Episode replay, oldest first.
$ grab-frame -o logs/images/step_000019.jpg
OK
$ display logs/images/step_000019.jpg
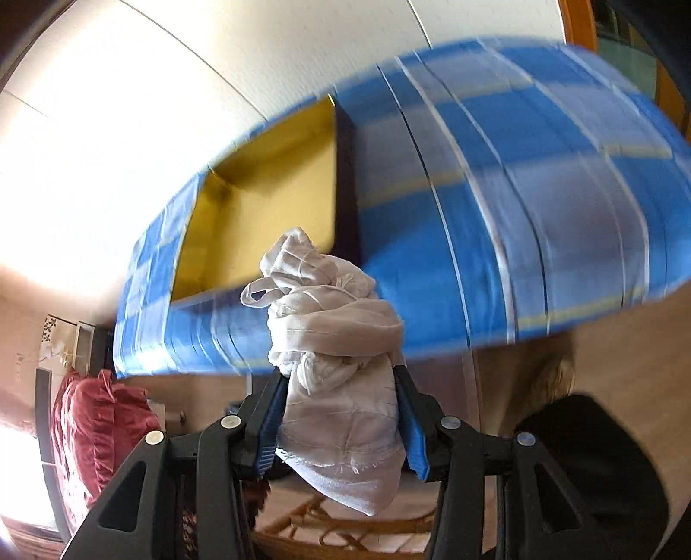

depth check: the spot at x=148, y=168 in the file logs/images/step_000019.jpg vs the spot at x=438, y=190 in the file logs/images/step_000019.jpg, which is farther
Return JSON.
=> {"estimate": "spot at x=148, y=168 in the file logs/images/step_000019.jpg"}
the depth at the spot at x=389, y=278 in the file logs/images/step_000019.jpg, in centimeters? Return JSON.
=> {"estimate_cm": 26.0}
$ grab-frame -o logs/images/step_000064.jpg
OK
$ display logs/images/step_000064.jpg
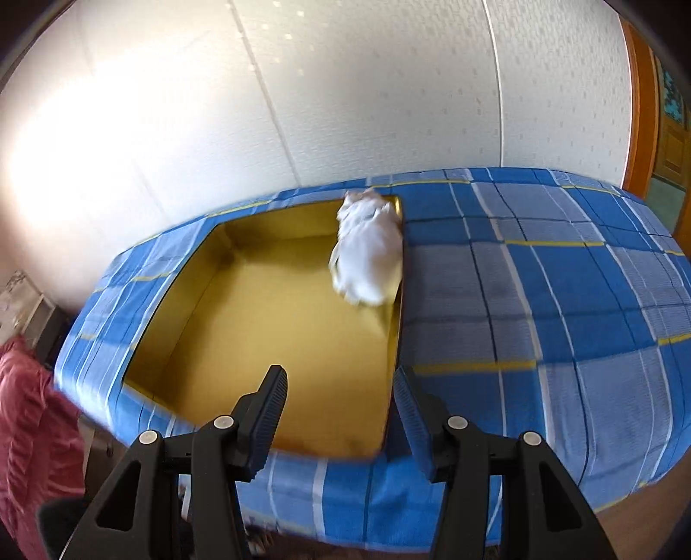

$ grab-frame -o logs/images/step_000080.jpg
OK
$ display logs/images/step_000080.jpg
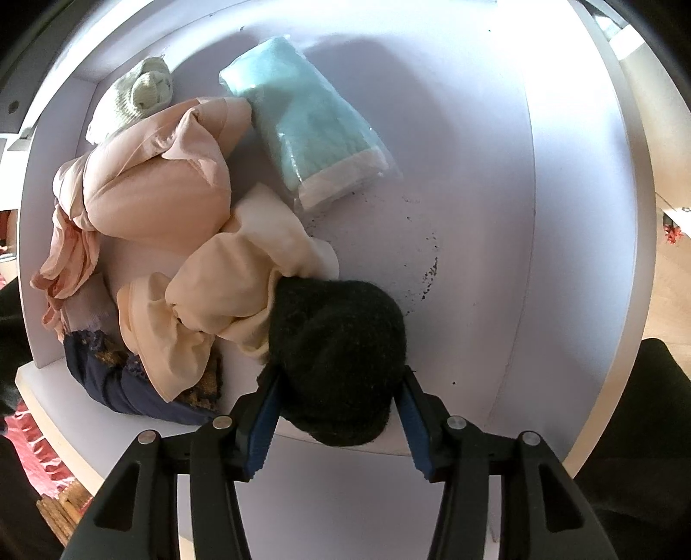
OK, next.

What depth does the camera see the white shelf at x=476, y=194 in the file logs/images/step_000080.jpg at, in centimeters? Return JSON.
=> {"estimate_cm": 15.3}
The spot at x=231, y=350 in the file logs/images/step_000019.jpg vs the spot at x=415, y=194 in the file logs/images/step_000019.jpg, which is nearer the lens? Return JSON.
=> {"estimate": "spot at x=415, y=194 in the file logs/images/step_000019.jpg"}
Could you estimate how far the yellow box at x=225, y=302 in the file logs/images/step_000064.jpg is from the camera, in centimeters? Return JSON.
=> {"estimate_cm": 33.4}
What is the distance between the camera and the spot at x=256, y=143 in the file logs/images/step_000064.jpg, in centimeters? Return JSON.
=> {"estimate_cm": 42.2}
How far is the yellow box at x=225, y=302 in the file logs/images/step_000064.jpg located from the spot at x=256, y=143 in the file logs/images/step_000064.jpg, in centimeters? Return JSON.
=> {"estimate_cm": 30.8}
